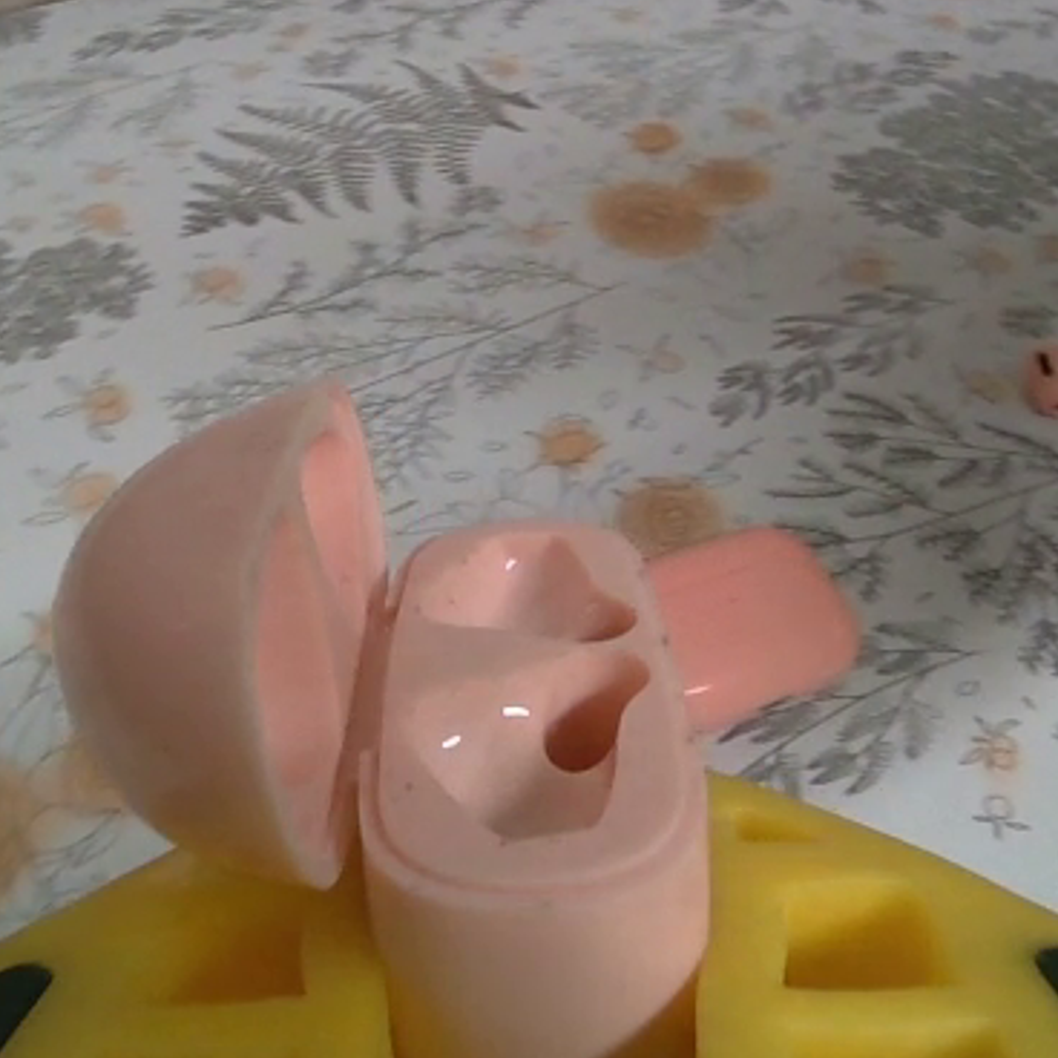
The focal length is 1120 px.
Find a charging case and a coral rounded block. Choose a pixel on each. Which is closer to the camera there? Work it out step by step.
Charging case: pixel (507, 780), depth: about 7.1 cm
Coral rounded block: pixel (757, 616), depth: about 25.8 cm
Depths: 7.1 < 25.8
Closer to the camera: charging case
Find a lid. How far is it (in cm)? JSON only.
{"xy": [211, 622], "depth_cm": 6.0}
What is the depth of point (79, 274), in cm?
37.0
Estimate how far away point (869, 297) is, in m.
0.379
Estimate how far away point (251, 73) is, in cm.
47.2
